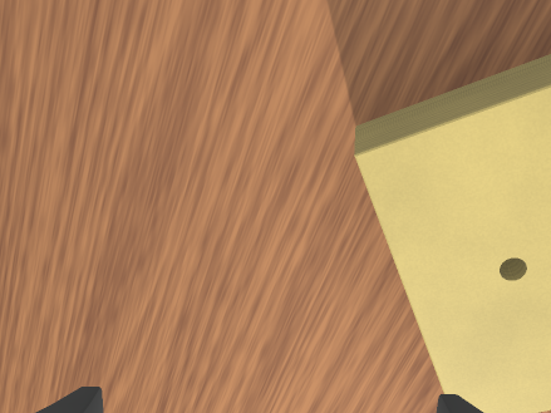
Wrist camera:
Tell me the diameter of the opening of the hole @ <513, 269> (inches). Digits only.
0.3
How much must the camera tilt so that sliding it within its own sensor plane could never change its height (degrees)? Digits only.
24
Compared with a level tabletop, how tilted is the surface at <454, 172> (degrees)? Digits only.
0
